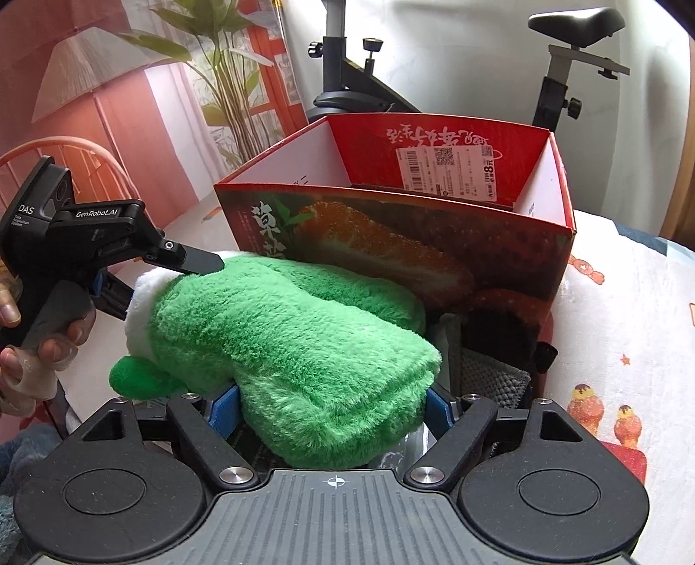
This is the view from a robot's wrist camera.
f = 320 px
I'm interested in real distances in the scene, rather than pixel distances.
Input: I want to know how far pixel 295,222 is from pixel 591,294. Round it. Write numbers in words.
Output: Thirty-one centimetres
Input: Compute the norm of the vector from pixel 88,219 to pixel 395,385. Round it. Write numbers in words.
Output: Seventeen centimetres
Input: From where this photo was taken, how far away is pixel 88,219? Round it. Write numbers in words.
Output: Thirteen centimetres
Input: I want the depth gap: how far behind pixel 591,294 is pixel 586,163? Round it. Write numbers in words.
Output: Forty-nine centimetres
